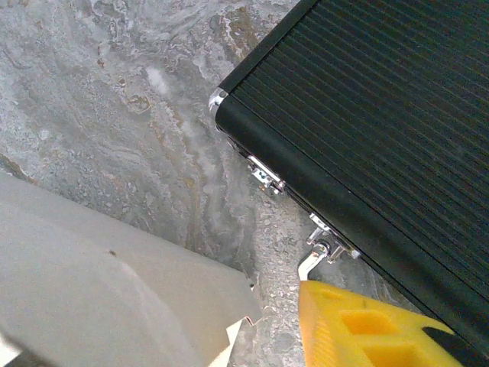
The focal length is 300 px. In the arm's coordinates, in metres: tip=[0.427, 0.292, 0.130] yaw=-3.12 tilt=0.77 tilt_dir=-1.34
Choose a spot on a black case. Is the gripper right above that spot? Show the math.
Black case: at (359, 101)
Where the gripper would land: (281, 287)
Offset right in the image ≈ 0.050 m
Offset up in the image ≈ 0.088 m
Image right, in the arm's axes = (cos(yaw), sin(yaw)) = (cos(-3.12), sin(-3.12)) = (-1.000, -0.022)
Image up, in the arm's axes = (-sin(yaw), cos(yaw)) = (0.022, -1.000)
Move = offset right × image right + offset up × image up = 0.050 × (-1.000, -0.022) + 0.088 × (0.022, -1.000) = (-0.048, -0.089) m
Target = tip + move = (0.427, 0.292) + (-0.048, -0.089) = (0.379, 0.203) m
Length of the move = √((-0.048)² + (-0.089)²) = 0.101 m
Lined up (within 0.02 m)? 0.101 ≥ 0.02, so no
